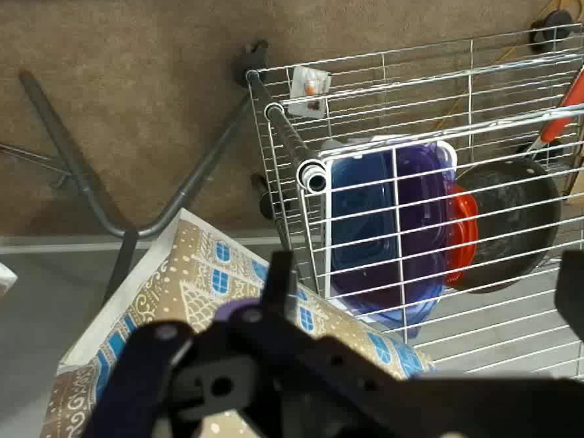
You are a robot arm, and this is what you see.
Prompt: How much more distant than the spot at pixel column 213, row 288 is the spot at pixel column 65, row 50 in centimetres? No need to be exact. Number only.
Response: 82

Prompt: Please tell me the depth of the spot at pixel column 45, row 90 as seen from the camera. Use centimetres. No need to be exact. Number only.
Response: 119

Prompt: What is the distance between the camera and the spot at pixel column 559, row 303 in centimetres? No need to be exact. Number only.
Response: 15

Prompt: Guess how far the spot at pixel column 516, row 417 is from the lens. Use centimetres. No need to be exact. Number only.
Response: 8

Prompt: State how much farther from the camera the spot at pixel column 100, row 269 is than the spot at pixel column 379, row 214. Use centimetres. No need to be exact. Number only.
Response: 54

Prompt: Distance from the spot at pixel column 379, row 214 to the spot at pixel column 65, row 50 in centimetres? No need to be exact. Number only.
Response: 89

